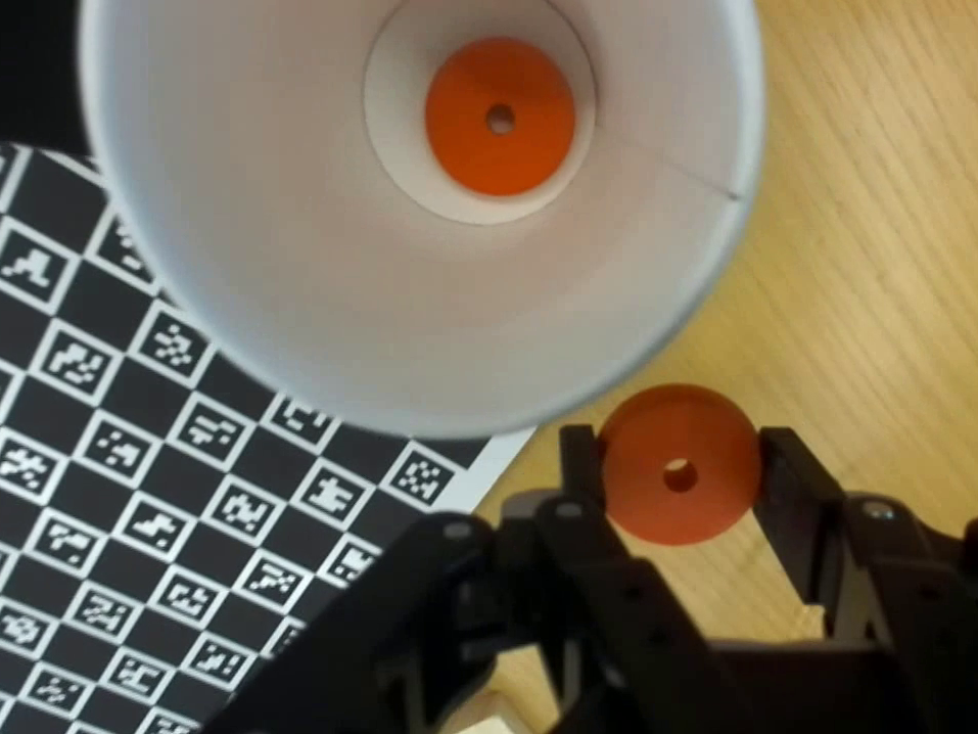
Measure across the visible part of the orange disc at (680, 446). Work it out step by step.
Actual size ≈ 3.6 cm
Edges: (674, 384), (690, 543)
Apparent size = sqrt((690 - 674)^2 + (543 - 384)^2) = 160 px
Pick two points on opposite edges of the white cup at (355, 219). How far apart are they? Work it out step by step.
Actual size ≈ 8.4 cm
Edges: (122, 219), (746, 219)
Apparent size = 746 - 122 = 624 px
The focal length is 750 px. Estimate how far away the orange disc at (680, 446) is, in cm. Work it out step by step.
Distance from the camera = focal length * actual size / apparent size = 750 * 3.6 / 160 = 16.9 cm
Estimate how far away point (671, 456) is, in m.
0.17
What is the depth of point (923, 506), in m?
0.24
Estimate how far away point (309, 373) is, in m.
0.11
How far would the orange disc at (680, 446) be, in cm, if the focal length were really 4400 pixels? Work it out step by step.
Distance from the camera = focal length * actual size / apparent size = 4400 * 3.6 / 160 = 99.0 cm
